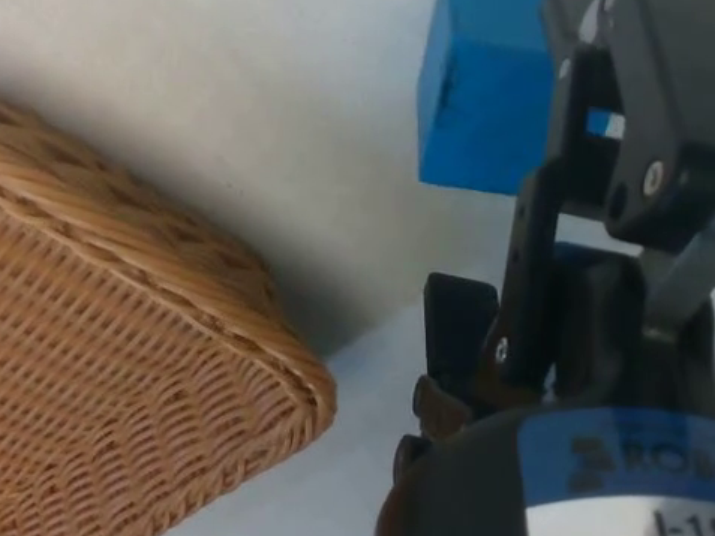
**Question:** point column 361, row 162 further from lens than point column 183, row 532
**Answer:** nope

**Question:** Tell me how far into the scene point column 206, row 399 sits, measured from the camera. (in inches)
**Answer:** 14.8

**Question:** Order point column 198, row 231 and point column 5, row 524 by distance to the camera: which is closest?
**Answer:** point column 198, row 231

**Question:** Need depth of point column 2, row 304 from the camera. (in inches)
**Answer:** 14.3

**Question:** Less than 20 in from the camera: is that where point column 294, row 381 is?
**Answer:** yep

